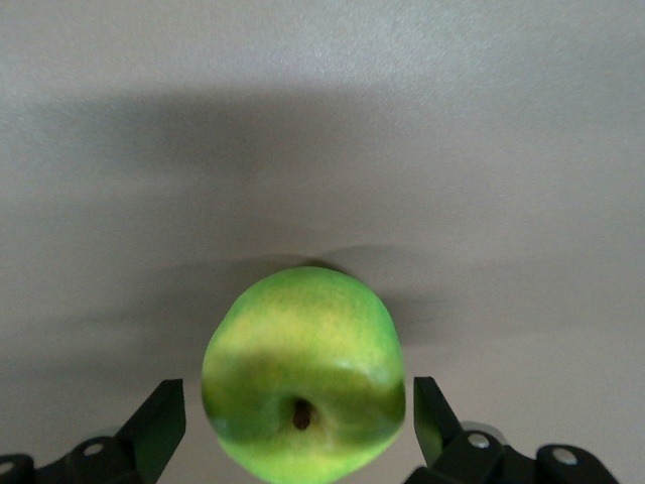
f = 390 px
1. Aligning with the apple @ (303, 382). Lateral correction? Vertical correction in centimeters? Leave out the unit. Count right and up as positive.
[+0.4, +2.0]
